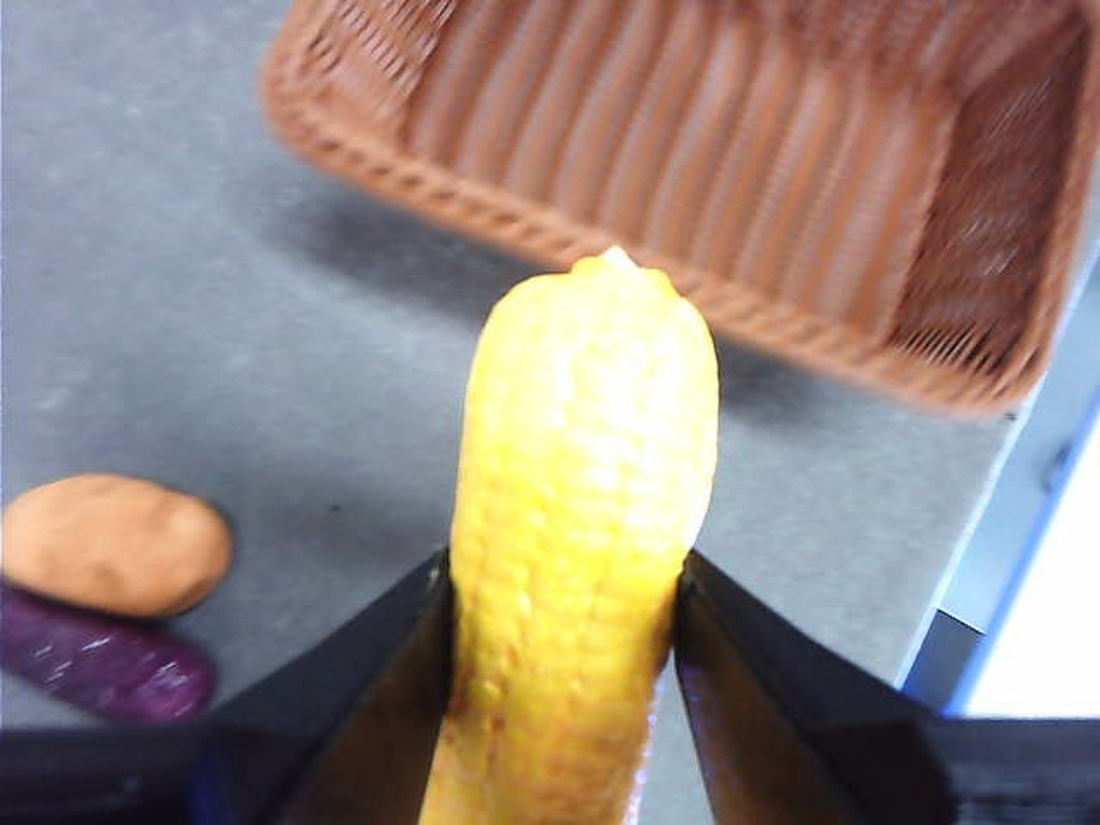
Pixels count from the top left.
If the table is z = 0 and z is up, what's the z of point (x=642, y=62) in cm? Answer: 6.4
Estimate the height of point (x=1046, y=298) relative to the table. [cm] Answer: 8.7
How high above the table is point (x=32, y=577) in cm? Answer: 4.8
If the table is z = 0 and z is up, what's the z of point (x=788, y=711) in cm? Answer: 27.2
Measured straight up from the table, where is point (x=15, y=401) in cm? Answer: 0.0
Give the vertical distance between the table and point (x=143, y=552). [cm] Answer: 5.2
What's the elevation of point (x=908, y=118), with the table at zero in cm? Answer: 4.8
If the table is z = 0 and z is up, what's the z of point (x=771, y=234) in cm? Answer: 3.0
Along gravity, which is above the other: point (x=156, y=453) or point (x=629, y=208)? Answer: point (x=629, y=208)
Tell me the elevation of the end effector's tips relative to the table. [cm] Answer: 22.3
